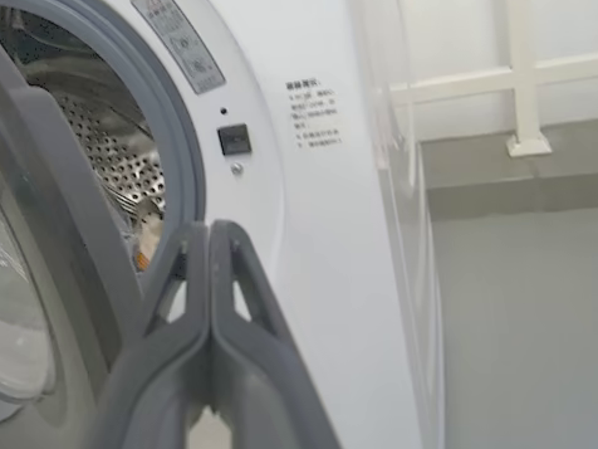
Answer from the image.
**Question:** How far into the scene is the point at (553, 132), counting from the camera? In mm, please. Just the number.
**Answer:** 1281

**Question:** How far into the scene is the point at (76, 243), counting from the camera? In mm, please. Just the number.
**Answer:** 235

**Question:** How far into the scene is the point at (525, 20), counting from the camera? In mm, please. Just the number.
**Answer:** 1085

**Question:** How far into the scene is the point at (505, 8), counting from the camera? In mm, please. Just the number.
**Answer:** 1090

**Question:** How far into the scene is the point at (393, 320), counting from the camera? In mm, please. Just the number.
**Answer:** 449

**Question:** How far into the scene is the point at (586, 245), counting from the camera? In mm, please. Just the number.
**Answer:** 1094

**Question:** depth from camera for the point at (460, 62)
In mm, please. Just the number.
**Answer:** 1158

